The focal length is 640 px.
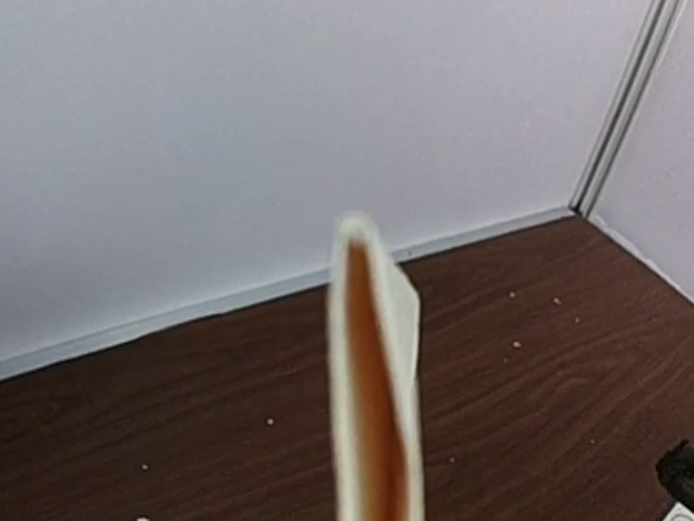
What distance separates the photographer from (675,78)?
80.9 centimetres

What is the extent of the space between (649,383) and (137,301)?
537 mm

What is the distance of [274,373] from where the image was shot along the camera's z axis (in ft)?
1.824

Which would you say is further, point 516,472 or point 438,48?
point 438,48

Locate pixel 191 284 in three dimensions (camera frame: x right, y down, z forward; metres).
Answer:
(-0.151, 0.022, 0.607)

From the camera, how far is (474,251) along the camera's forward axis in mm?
776

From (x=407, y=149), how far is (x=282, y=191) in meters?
0.154

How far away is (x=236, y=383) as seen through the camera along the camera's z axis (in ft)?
1.774

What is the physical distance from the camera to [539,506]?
0.485 metres

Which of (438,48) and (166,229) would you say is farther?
(438,48)

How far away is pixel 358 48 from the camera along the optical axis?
56.6 centimetres

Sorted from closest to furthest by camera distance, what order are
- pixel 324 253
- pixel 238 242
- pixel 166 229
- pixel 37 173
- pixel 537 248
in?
pixel 37 173 < pixel 166 229 < pixel 238 242 < pixel 324 253 < pixel 537 248

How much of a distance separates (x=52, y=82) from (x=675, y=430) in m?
0.650

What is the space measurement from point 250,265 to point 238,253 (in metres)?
0.022

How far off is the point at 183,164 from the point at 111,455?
24.5 cm

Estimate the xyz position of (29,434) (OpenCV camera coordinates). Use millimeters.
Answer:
(-252, 133, 451)

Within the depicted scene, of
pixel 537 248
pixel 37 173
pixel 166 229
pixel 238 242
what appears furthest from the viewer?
pixel 537 248

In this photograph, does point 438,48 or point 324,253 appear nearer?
point 438,48

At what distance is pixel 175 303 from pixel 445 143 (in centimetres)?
34.4

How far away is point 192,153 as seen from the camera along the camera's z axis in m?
0.529

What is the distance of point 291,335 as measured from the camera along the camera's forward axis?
1.965ft

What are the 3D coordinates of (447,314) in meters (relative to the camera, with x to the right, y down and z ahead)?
(0.106, 0.057, 0.668)

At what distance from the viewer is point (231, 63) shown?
1.640 ft
